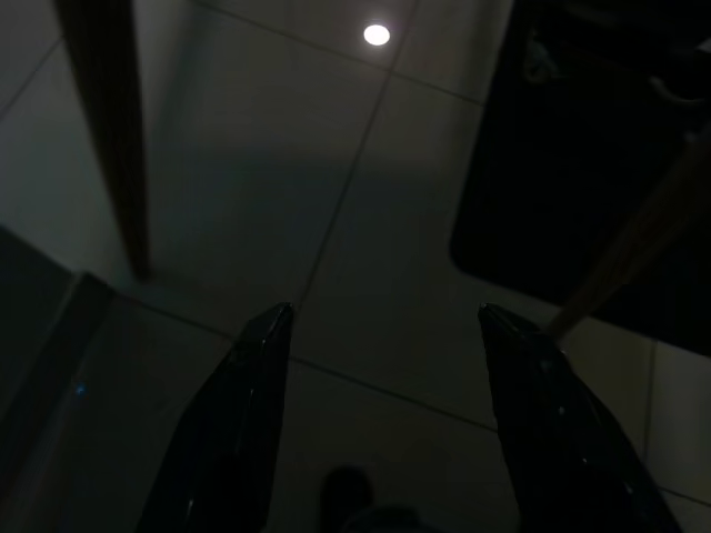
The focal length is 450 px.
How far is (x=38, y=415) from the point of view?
63.9 centimetres

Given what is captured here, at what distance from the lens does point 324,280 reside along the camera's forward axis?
2.590 feet

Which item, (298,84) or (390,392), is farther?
(298,84)

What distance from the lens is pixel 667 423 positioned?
0.784 meters

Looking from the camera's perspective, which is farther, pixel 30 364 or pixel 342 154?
pixel 342 154

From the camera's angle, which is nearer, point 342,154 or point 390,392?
point 390,392

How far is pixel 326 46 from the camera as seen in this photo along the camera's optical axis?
948mm

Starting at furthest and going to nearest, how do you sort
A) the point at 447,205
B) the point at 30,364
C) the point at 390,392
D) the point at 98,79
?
the point at 447,205, the point at 390,392, the point at 30,364, the point at 98,79

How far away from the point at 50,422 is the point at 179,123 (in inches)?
21.40

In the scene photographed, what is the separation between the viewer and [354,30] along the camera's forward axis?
970mm

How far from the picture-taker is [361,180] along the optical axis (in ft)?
2.839

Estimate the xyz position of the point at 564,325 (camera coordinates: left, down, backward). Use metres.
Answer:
(-0.339, 0.104, -0.748)

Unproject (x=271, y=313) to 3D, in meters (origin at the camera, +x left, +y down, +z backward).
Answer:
(0.020, 0.011, -0.103)

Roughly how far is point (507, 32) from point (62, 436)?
114.9 cm

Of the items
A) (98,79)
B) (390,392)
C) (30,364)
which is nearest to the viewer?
(98,79)

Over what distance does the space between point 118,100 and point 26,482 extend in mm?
571

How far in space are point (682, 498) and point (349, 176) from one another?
791 mm

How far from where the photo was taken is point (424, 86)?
0.953m

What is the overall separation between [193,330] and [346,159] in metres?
0.418

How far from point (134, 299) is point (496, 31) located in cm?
93.5

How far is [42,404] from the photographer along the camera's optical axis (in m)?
0.642

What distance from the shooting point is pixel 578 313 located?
0.701 meters

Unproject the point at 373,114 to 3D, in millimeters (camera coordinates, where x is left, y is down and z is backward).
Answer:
(-27, -300, -915)
